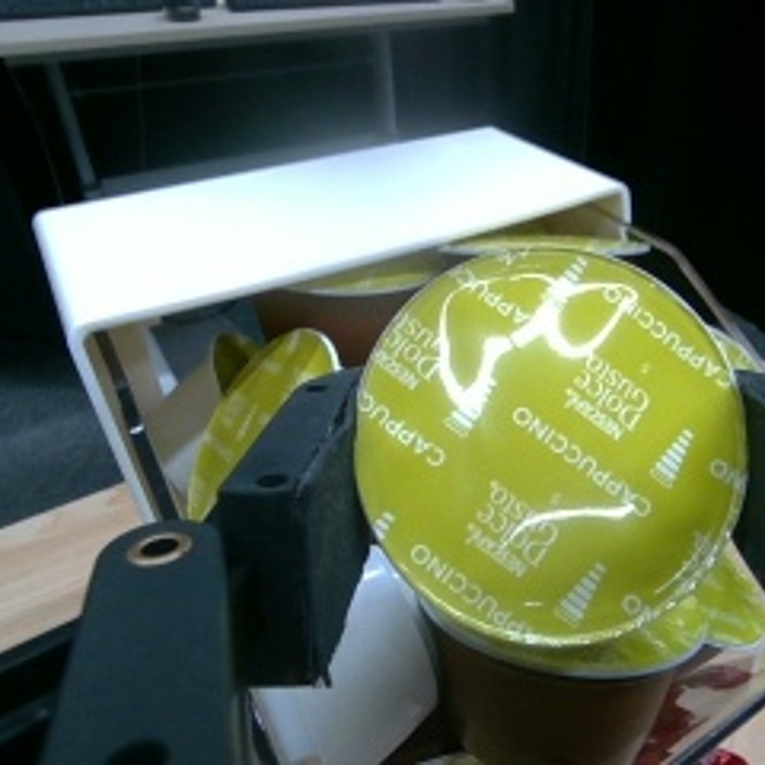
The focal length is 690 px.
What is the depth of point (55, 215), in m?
0.168
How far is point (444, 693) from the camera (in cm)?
12.5
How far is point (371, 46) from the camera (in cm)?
166.9
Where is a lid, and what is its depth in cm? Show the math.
Position in the image: (549, 435)
Edge pixels: (551, 253), (551, 645)
Size in pixels = 645 − 253 = 392 px
Real size ≈ 5.1 cm
Distance from the camera = focal length × real size ÷ size in pixels = 690 × 5.1 ÷ 392 = 9.0 cm
